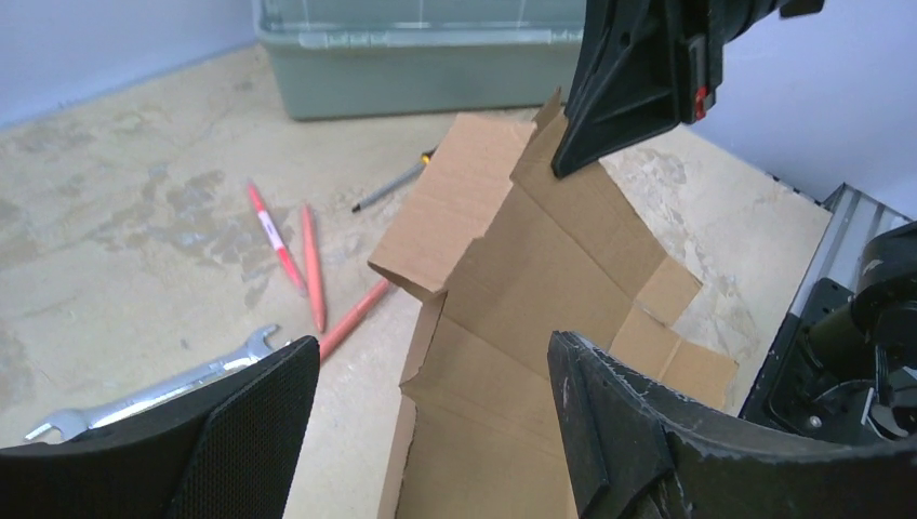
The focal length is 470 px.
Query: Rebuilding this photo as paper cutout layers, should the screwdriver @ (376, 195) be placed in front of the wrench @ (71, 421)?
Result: no
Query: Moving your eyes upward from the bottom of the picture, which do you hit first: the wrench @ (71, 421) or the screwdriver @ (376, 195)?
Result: the wrench
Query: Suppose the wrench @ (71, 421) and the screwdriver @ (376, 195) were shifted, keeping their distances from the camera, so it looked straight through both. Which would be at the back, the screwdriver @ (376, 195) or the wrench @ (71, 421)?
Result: the screwdriver
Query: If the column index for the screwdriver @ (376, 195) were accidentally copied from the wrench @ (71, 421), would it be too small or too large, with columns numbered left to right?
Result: too small
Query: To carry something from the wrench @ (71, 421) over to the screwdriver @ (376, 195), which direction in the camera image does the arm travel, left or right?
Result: right
